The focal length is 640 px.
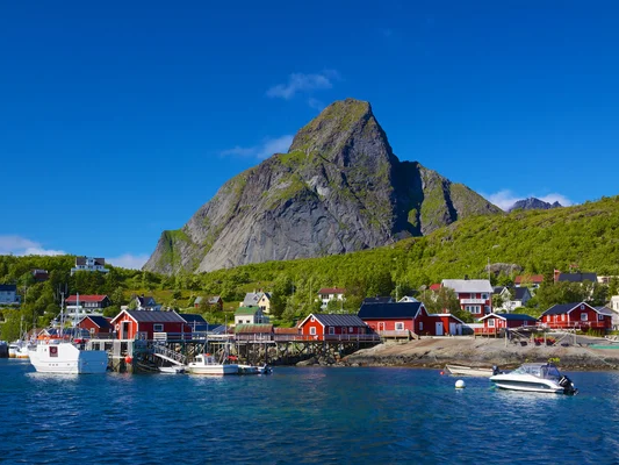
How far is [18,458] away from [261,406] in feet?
59.0

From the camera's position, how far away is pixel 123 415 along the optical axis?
125 ft

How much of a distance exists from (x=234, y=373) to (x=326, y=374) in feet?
32.8

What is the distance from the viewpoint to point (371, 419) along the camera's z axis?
3643 centimetres

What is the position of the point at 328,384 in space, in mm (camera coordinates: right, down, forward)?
(1636, 13400, 56186)

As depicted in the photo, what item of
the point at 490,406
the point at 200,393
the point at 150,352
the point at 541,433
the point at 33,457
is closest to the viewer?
the point at 33,457

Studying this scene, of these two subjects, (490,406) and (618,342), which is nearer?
(490,406)

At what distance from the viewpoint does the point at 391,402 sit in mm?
43027

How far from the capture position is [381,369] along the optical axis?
243ft

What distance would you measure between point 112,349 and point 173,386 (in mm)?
24732

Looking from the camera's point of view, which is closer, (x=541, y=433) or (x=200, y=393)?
(x=541, y=433)

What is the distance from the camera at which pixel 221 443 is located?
29.5 meters

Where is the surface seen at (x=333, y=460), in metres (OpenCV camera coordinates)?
(1.00, 9.40, 26.19)

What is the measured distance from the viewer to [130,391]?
2030 inches

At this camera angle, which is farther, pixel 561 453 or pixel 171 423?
pixel 171 423

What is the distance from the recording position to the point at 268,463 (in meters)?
25.7

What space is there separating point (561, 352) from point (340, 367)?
83.1 feet

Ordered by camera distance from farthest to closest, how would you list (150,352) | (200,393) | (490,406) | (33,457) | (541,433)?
(150,352) → (200,393) → (490,406) → (541,433) → (33,457)

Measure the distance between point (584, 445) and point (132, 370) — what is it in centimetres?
5512

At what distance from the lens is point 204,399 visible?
46259mm

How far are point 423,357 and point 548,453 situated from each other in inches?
2012

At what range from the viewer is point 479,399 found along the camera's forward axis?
4566 centimetres

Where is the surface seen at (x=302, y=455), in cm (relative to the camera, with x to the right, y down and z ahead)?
(-30, 951, 2715)
